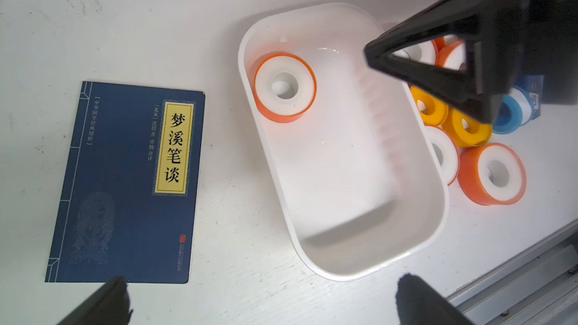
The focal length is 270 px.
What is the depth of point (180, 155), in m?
0.283
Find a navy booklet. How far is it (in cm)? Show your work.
Location: (128, 183)
Opposite edges: (64, 181), (196, 193)
Apparent span = sqrt((196 - 64)^2 + (193 - 181)^2) = 133 px
True span: about 12.7 cm
Depth = focal length * true span / apparent span = 270 * 12.7 / 133 = 25.8 cm
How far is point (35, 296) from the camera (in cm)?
24.7
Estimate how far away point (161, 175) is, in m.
0.276
